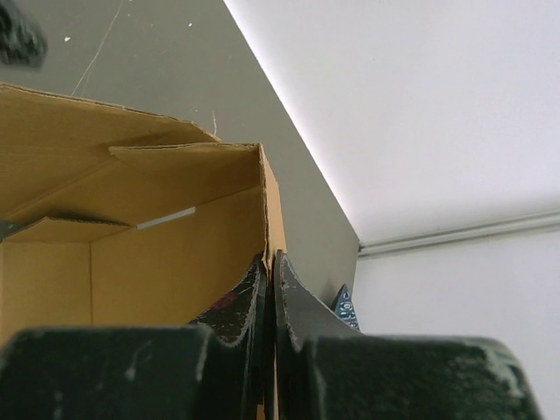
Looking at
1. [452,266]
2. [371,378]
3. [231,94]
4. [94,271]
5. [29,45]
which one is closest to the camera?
[371,378]

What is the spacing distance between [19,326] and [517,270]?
2.347 ft

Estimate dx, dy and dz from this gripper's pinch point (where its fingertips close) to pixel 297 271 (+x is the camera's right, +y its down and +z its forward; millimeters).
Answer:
(32, 71, 382)

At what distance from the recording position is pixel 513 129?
1.870ft

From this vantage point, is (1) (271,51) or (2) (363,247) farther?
(2) (363,247)

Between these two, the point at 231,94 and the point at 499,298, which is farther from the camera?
the point at 499,298

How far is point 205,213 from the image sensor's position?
0.714 feet

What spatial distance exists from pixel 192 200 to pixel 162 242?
0.144 ft

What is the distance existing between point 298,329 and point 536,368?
58.7 cm

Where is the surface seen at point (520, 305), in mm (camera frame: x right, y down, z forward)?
(400, 154, 564)

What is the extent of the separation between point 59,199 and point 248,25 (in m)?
0.473

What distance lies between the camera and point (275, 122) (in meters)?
0.578

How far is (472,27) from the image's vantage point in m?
0.489

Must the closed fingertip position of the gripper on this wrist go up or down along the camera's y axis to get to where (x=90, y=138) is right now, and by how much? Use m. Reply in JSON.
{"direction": "up", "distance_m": 0.052}

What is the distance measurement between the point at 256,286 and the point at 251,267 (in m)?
0.021

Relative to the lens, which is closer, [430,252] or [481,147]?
[481,147]

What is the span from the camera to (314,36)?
55.1 centimetres

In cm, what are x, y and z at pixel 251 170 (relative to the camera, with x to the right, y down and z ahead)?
(-1.5, -2.2, 17.6)

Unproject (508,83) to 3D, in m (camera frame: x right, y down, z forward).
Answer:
(0.355, -0.201, 0.526)

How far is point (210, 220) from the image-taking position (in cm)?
21.6

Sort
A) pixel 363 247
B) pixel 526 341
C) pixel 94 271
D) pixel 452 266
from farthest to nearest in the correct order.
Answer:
pixel 363 247 > pixel 452 266 > pixel 526 341 > pixel 94 271

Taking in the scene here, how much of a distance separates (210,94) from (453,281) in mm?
557

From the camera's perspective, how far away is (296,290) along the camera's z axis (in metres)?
0.101

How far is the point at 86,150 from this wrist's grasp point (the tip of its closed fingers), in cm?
9.7

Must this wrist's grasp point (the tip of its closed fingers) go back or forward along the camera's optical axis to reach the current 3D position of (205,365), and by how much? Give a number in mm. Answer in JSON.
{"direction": "back", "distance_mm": 118}

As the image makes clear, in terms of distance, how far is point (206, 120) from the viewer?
0.424 meters

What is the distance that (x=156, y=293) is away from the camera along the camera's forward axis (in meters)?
0.232
